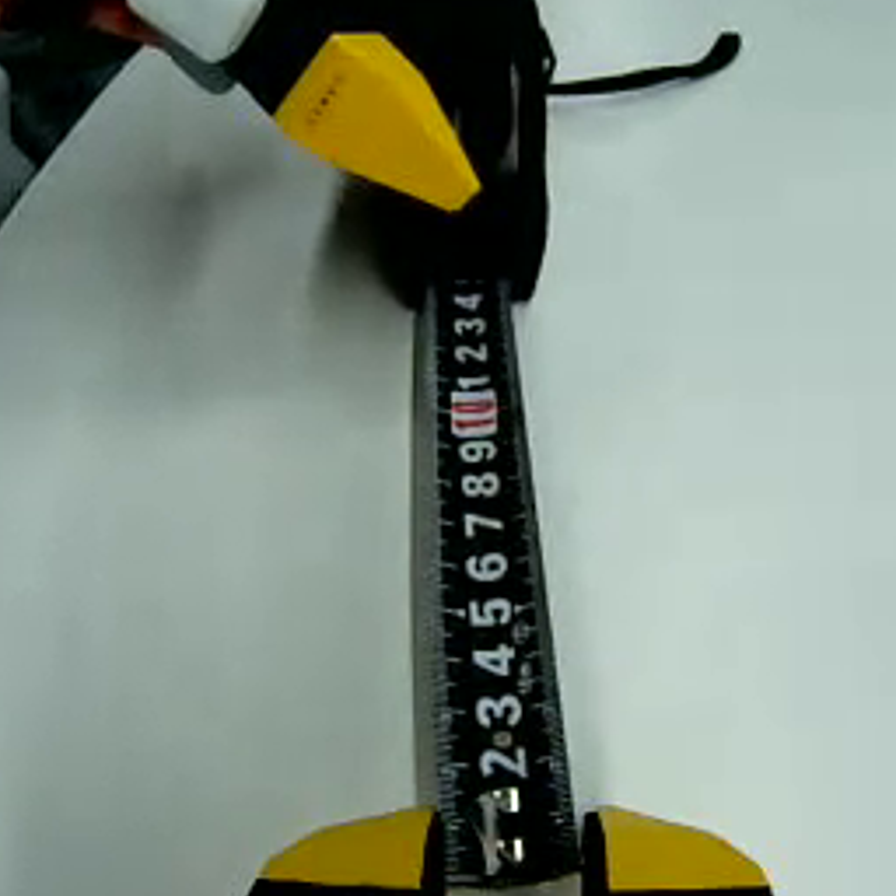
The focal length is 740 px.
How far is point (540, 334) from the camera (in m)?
0.204
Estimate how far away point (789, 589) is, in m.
0.158
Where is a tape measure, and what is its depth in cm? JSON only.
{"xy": [495, 743], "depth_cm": 11.6}
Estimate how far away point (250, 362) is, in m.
0.198
